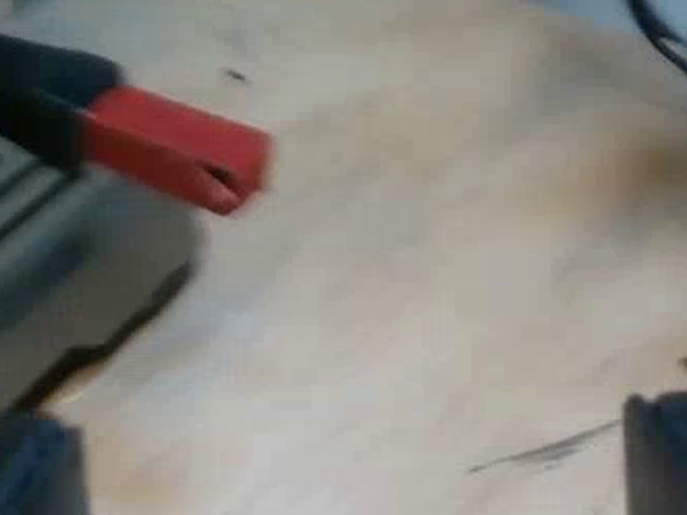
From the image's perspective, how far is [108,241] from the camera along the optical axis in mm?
441

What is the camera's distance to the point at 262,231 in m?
0.531

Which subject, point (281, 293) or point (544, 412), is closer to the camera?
point (544, 412)

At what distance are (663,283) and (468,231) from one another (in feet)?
0.272

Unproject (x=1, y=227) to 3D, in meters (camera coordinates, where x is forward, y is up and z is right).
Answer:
(0.434, 0.010, -0.118)

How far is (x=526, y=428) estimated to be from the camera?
17.72 inches

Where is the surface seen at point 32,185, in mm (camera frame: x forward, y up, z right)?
(453, 26, -112)

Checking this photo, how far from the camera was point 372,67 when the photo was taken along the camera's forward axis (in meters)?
0.641

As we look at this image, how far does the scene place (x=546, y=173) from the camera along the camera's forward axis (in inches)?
22.64

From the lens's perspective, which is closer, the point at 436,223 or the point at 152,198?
the point at 152,198

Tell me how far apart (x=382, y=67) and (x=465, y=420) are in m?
0.247

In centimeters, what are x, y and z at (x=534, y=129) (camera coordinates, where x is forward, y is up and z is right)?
(60.3, 6.1, 9.2)

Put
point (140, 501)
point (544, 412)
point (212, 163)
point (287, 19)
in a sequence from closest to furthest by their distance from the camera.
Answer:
point (212, 163) < point (140, 501) < point (544, 412) < point (287, 19)

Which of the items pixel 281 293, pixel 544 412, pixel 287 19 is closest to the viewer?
pixel 544 412

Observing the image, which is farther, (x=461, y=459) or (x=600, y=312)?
(x=600, y=312)

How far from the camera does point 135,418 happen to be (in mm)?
444

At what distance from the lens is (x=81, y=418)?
44.2 centimetres

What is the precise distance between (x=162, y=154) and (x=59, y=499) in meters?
0.213

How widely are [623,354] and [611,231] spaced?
7.8cm

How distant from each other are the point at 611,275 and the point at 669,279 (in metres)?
0.024

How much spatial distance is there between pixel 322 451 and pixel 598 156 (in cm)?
22.8

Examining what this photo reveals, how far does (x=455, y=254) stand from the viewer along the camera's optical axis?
0.526 metres

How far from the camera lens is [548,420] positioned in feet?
1.491
